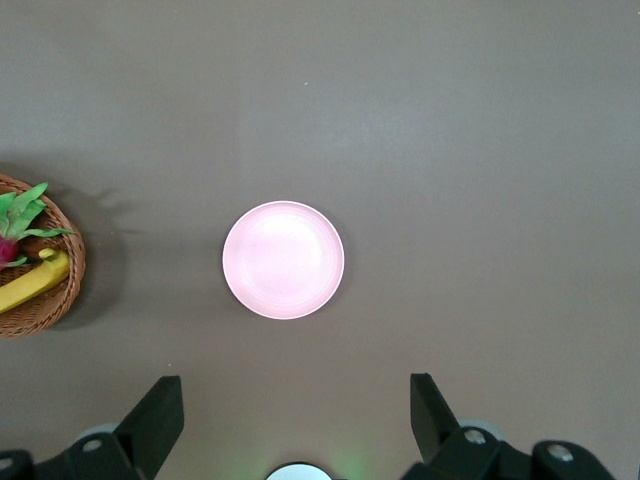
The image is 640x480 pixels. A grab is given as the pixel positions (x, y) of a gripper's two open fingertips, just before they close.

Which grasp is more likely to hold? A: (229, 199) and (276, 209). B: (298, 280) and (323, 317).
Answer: B

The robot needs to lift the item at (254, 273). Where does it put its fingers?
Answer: [[219, 245], [266, 255]]

